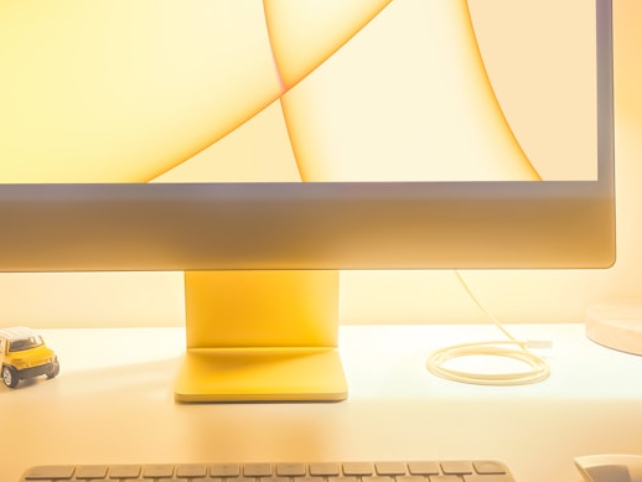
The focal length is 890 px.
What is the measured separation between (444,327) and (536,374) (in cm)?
22

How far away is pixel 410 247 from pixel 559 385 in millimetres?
200

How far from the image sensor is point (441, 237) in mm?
808

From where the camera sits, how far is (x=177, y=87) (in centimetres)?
78

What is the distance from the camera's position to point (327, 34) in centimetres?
78

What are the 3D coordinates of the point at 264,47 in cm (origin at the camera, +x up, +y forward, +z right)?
(17, 78, -5)

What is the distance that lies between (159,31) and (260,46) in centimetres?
9

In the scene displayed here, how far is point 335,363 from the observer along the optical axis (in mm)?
862

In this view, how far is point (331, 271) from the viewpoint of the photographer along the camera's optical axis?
0.90 metres

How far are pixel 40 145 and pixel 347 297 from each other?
45 cm

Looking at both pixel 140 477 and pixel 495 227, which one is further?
pixel 495 227

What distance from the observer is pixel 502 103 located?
2.61ft

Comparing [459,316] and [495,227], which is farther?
[459,316]

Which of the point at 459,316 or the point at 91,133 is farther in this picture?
the point at 459,316

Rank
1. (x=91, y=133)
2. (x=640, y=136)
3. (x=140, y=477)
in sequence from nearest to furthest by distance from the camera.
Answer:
1. (x=140, y=477)
2. (x=91, y=133)
3. (x=640, y=136)

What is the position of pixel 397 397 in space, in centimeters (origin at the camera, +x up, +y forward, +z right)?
(-14, 81, 7)

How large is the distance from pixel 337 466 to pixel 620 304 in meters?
0.59

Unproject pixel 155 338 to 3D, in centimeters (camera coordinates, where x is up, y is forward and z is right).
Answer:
(-11, 102, -19)

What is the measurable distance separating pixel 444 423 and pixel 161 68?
0.39 m

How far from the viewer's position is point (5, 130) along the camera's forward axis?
777mm

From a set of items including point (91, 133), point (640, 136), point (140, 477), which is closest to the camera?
point (140, 477)

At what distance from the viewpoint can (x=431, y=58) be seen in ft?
2.59

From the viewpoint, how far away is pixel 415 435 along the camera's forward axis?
0.71 metres
